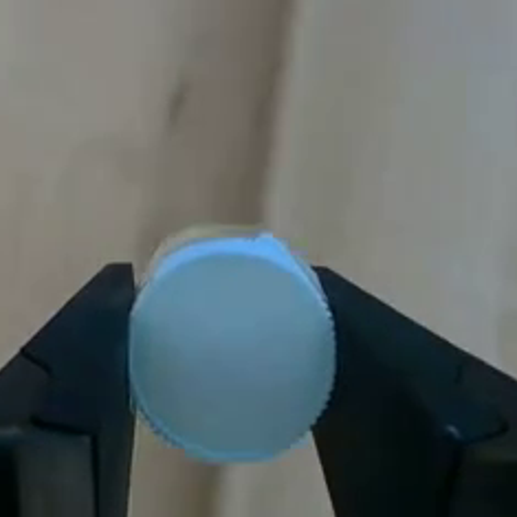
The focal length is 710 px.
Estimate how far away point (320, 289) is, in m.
0.095
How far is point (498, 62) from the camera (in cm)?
26.7
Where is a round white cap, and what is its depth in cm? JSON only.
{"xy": [229, 315], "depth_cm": 8.7}
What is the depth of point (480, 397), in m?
0.066
